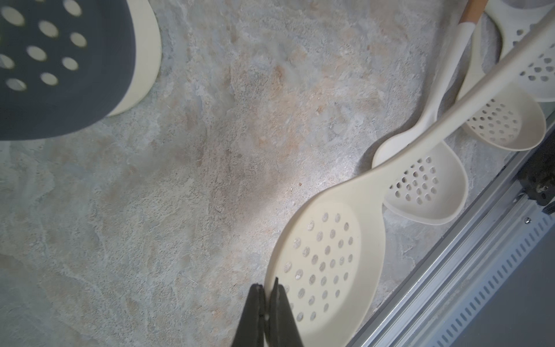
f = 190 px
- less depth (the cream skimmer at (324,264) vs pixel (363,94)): cream skimmer at (324,264)
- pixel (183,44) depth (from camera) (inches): 7.9
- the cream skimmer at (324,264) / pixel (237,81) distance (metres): 0.191
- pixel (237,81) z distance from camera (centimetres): 21.4
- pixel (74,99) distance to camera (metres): 0.111
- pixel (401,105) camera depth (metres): 0.256
